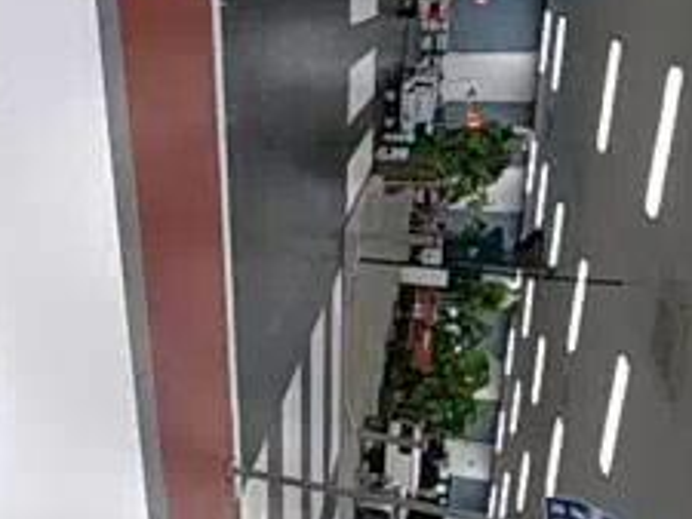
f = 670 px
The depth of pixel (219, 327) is 3.3 m.
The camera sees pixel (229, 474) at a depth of 3.6 m.
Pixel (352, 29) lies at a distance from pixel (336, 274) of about 2.3 m.
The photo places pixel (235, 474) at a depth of 3.6 m.
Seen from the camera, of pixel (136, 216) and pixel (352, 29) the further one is pixel (352, 29).
